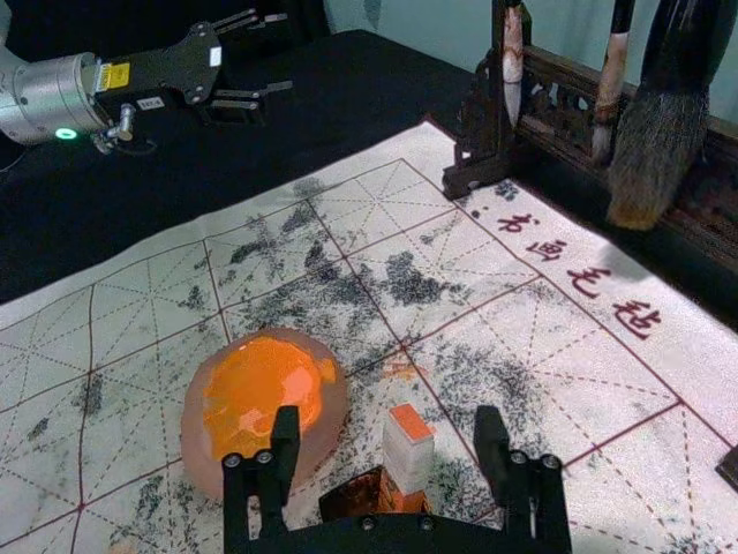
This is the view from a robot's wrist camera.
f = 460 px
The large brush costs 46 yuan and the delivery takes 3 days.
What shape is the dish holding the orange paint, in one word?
Round

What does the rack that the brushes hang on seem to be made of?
It seems to be made of dark carved wood.

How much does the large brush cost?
The large brush costs 46 yuan.

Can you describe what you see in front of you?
A gripper is over an ink-stained calligraphy mat with a dish of orange paint and a small white and orange block, while brushes hang from a rack and another robot arm reaches in from the left.

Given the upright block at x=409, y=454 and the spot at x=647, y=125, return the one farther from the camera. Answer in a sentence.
Of the two, the upright block at x=409, y=454 and the spot at x=647, y=125, the farther is the spot at x=647, y=125.

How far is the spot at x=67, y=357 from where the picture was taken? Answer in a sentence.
The picture puts the spot at x=67, y=357 at a depth of 32.8 cm.

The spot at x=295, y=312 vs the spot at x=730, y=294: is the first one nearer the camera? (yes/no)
No

